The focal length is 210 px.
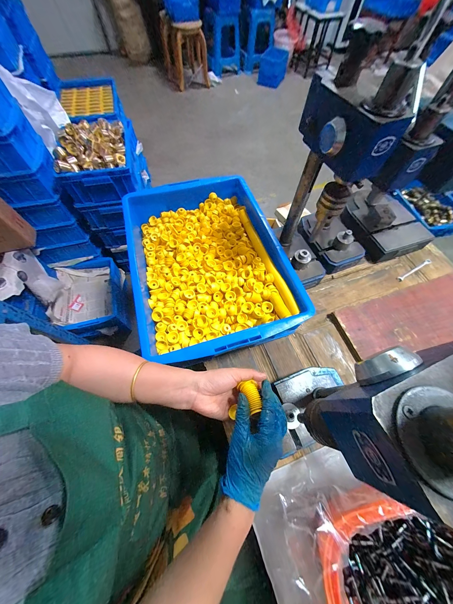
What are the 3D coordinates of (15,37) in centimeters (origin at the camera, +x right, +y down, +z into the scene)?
(-91.3, -114.0, 89.7)

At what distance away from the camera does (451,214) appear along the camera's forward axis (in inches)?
51.96

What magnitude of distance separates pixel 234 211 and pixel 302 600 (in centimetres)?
74.5

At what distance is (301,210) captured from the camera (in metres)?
0.483

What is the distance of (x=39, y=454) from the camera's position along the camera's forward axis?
188 mm

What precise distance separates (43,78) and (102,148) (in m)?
0.960

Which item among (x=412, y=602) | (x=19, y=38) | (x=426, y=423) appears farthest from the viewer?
(x=19, y=38)

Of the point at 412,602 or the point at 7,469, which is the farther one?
the point at 412,602

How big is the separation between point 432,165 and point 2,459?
2.667 feet

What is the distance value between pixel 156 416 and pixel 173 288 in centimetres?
27.3

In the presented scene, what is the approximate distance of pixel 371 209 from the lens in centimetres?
64.9

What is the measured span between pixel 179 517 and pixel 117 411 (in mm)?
225

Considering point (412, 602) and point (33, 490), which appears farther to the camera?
point (412, 602)

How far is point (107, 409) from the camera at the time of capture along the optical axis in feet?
1.000

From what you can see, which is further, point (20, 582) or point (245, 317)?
point (245, 317)

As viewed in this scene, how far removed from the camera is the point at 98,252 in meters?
1.013

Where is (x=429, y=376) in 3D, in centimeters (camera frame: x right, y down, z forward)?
(13.1, 4.8, 13.4)

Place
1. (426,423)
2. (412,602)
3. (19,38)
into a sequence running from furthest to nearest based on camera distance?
1. (19,38)
2. (412,602)
3. (426,423)

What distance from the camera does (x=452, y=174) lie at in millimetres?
450

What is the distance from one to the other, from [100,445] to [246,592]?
38.6 centimetres

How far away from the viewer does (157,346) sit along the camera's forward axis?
43.8 centimetres

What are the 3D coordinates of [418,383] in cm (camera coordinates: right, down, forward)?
(12.1, 5.2, 13.1)

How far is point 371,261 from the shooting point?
0.626 m
